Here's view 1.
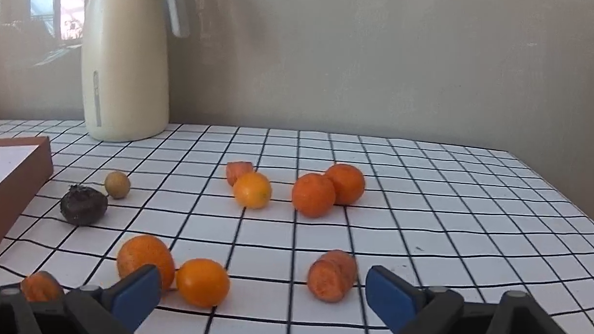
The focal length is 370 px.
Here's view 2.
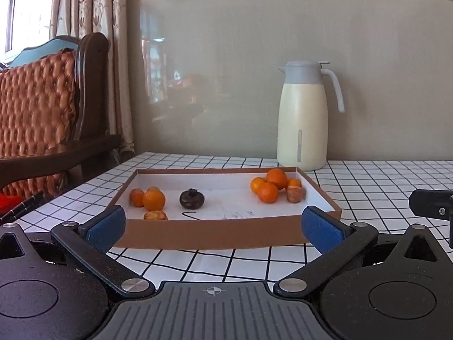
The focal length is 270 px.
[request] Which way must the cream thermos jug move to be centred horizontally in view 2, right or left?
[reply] Left
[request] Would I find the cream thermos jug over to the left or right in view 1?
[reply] Left
